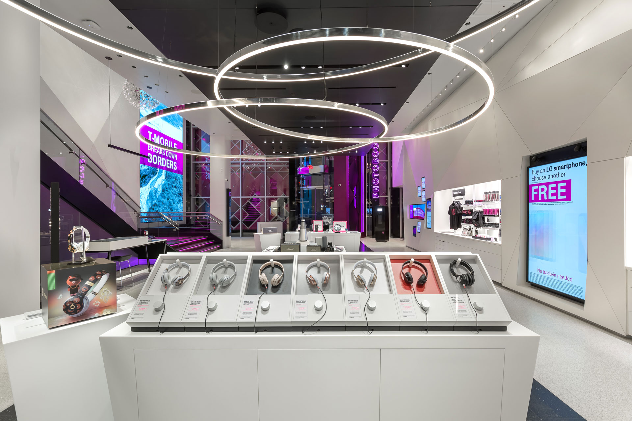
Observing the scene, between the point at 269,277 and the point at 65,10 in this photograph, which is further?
the point at 65,10

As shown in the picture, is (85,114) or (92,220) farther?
(85,114)

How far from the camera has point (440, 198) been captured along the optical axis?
9.31 metres

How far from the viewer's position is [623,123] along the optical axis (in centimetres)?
335

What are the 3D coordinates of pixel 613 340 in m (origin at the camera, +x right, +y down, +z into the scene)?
(3.60, 1.58, 3.31)

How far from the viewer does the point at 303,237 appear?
674 centimetres

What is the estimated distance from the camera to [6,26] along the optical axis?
3.40 m

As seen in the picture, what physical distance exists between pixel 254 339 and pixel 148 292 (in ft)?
2.80

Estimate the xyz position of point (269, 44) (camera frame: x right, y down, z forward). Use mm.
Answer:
(-356, -1270, 2084)

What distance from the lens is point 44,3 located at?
12.9ft

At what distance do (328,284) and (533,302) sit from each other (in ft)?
15.6

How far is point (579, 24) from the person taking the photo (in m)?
3.96

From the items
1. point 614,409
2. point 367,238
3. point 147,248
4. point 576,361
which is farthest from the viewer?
point 367,238

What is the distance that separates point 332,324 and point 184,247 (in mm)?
8697

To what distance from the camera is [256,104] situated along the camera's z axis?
11.7 ft

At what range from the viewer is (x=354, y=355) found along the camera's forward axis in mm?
1643

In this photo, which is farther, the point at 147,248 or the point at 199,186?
the point at 199,186

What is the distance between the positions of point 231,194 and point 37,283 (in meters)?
14.6

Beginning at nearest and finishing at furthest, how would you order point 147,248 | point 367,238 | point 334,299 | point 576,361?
point 334,299 → point 576,361 → point 147,248 → point 367,238

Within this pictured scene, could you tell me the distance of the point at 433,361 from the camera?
1.65 m

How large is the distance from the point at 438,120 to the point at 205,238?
31.5 ft

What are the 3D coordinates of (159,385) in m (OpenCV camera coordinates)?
(-0.96, 1.08, 1.68)

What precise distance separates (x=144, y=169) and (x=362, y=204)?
11226mm
